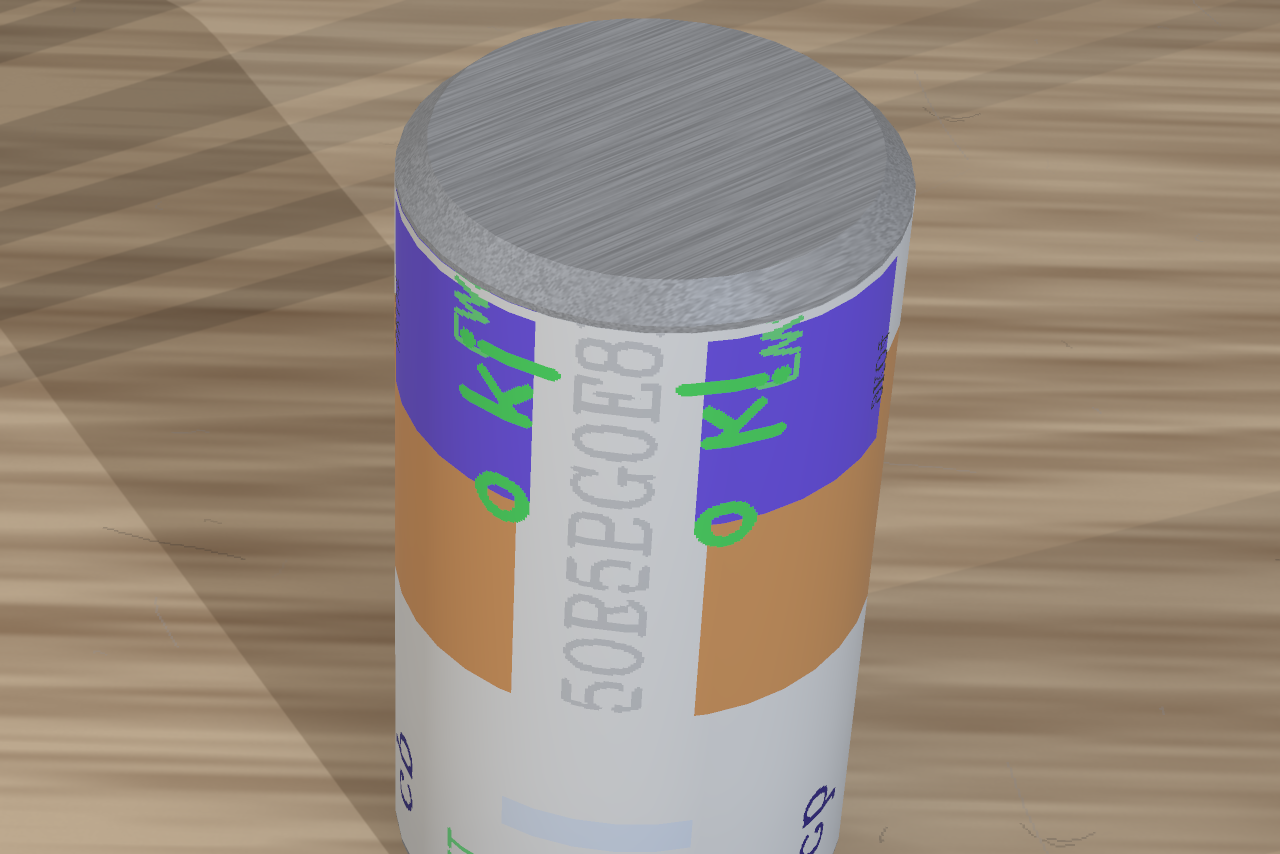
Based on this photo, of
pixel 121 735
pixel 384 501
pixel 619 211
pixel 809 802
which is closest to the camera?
pixel 619 211

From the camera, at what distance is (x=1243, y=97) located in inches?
25.82

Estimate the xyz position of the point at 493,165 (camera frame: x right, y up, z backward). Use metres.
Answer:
(-0.018, 0.032, -0.413)

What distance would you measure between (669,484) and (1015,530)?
0.499 ft

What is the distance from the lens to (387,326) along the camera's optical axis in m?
0.586

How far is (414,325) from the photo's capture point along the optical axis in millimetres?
419

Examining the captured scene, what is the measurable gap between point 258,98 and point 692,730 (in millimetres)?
239

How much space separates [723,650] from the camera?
1.416 ft

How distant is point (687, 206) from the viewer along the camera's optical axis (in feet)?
1.339

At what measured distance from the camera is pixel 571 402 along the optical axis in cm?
40.5

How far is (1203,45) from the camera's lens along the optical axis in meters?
0.670

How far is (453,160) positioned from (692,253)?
3.4 centimetres

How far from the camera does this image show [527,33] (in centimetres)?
66.2

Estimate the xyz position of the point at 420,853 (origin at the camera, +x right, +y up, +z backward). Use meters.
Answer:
(-0.031, -0.061, -0.476)

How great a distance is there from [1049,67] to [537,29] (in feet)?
0.335

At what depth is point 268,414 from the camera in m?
0.566

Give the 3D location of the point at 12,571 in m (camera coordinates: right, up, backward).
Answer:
(-0.100, -0.023, -0.532)

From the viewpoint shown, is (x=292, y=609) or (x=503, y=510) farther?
(x=292, y=609)

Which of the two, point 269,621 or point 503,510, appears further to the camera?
point 269,621

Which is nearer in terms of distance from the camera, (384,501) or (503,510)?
(503,510)

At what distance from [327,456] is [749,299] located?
0.174m

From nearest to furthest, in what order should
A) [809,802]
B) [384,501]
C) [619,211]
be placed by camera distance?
[619,211] < [809,802] < [384,501]
